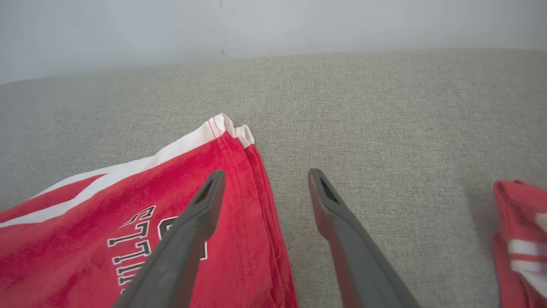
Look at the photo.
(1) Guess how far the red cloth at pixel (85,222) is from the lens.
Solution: approximately 6.1 inches
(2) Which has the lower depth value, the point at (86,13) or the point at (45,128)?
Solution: the point at (45,128)
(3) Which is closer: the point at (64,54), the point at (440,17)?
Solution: the point at (440,17)
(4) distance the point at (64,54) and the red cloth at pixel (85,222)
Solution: approximately 21.2 inches
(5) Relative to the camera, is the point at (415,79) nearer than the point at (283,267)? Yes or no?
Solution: no
